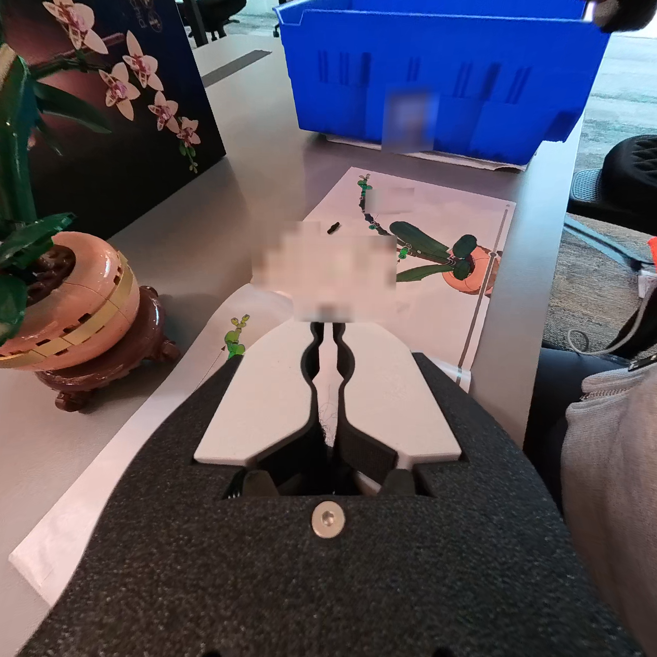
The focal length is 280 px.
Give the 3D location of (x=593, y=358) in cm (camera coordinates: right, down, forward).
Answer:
(30.2, 3.4, 31.4)

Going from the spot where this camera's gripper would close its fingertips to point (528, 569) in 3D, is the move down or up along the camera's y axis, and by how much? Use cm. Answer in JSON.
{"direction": "down", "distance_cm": 4.7}

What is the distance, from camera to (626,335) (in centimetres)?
39.4

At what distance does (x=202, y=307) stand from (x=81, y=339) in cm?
8.7

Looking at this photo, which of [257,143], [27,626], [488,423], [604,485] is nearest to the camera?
[488,423]

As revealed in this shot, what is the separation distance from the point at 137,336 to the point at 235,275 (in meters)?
0.088

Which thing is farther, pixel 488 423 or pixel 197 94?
pixel 197 94

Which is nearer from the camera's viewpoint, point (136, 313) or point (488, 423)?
point (488, 423)

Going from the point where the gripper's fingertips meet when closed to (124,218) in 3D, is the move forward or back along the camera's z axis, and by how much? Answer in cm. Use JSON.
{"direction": "forward", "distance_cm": 12.7}

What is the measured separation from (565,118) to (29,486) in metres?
0.469

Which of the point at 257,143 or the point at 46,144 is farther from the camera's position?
the point at 257,143

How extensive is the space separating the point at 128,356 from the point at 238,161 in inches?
10.94

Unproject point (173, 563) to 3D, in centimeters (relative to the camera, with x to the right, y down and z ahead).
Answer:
(-2.5, 3.8, 4.5)

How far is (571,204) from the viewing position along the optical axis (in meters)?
0.278

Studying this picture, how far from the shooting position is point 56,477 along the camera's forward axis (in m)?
0.153

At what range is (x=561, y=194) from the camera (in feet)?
0.888

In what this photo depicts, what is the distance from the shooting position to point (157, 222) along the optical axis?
0.909 ft

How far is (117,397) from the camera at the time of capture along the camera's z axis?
0.582 feet

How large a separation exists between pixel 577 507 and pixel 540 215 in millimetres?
235

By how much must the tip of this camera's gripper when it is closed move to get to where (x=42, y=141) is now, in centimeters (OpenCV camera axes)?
(-21.0, -12.9, 5.8)

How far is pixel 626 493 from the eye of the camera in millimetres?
144

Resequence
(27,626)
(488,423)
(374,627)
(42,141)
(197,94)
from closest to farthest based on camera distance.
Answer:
(374,627) < (488,423) < (27,626) < (42,141) < (197,94)

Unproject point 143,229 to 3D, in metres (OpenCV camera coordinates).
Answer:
(-0.182, -0.098, 0.272)

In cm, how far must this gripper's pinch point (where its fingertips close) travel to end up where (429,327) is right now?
8.8

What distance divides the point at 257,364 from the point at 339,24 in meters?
0.332

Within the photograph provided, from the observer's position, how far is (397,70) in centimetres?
26.2

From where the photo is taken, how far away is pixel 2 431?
0.555 feet
